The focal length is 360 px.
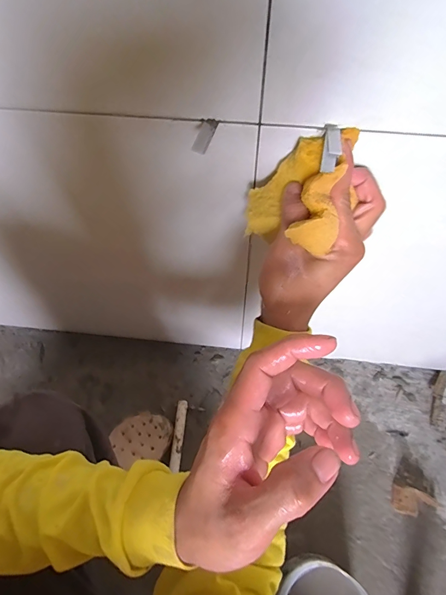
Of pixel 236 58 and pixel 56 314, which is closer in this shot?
pixel 236 58

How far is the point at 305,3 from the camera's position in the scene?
207 millimetres

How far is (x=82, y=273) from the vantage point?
66.2 centimetres

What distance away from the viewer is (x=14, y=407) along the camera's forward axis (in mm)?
352

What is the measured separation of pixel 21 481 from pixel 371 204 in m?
0.34

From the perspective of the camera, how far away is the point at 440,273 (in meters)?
0.53

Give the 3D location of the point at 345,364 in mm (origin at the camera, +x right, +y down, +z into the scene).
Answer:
(275, 150, 814)

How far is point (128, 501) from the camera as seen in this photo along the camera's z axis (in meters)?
0.23

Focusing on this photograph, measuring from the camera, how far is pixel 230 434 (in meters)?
0.20

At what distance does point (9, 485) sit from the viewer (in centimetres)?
25.7

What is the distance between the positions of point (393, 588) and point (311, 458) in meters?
0.67

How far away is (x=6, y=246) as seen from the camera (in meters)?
0.61

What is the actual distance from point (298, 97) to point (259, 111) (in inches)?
1.14

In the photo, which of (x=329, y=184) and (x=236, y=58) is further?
(x=329, y=184)

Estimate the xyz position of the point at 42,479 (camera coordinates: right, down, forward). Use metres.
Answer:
(-0.129, 0.130, 0.260)

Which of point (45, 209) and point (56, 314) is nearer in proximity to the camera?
point (45, 209)

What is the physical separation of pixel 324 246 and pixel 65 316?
0.70m

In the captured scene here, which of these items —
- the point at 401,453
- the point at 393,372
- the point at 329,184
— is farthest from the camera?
the point at 393,372

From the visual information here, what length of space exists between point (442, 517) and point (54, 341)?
0.88 meters

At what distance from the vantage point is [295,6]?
20.9cm

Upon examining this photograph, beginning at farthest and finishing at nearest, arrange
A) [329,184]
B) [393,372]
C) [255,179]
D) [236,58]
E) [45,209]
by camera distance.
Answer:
1. [393,372]
2. [45,209]
3. [255,179]
4. [329,184]
5. [236,58]

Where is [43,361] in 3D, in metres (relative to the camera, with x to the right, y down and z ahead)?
(-0.411, 0.146, 0.834)

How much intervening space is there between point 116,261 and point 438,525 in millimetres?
744
